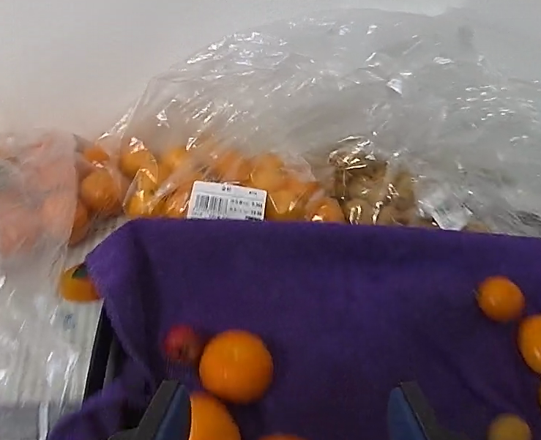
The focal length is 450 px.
Between pixel 229,28 and pixel 487,412, the more distant from the lens is pixel 229,28.
The vector from pixel 229,28 to pixel 126,76 has a length of 9.5 centimetres.
Measured from the camera, the closer of pixel 390,313 and pixel 516,75 is pixel 390,313.
Measured in 3D, the distance from pixel 390,313 to pixel 154,30 is 28.7 centimetres.
Pixel 154,30 is at a depth of 34.0 centimetres.
The distance from the camera to pixel 126,76 comes out to 36.0 centimetres.
